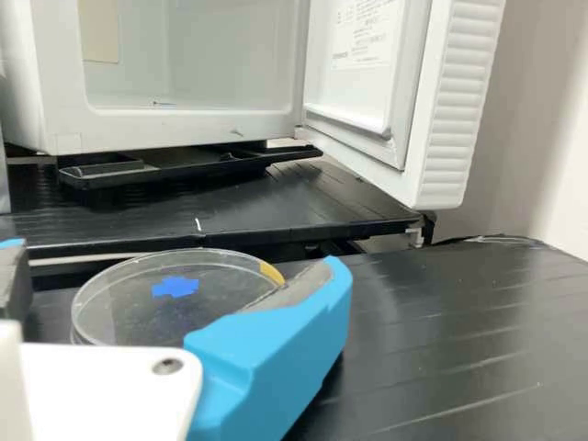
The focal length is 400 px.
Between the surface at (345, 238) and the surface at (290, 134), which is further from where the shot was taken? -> The surface at (290, 134).
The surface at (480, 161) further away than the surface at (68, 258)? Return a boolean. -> True
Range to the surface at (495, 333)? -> Approx. 183 millimeters.
